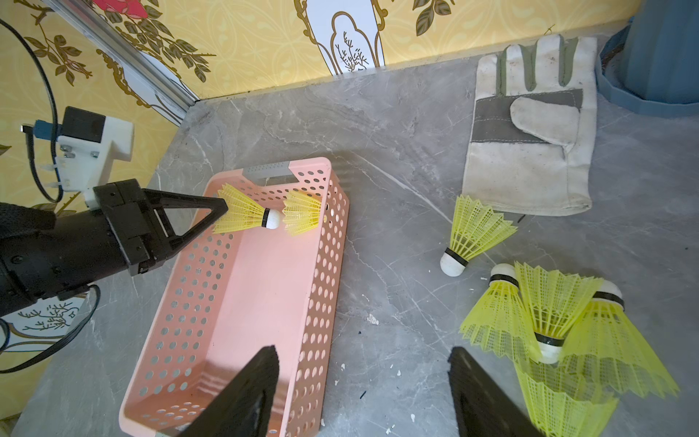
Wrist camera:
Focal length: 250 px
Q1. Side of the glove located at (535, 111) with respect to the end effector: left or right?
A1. Right

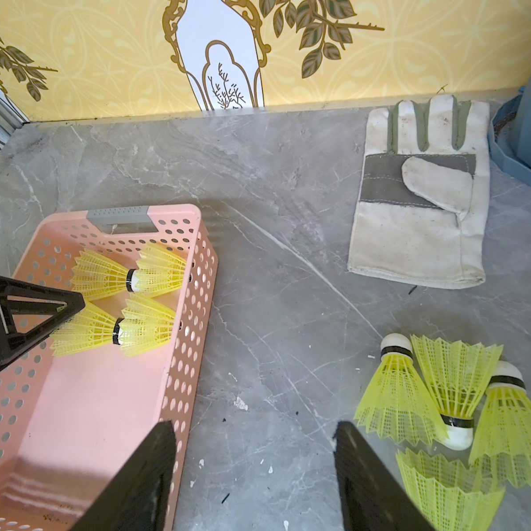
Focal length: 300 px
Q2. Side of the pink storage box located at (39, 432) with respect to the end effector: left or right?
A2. Left

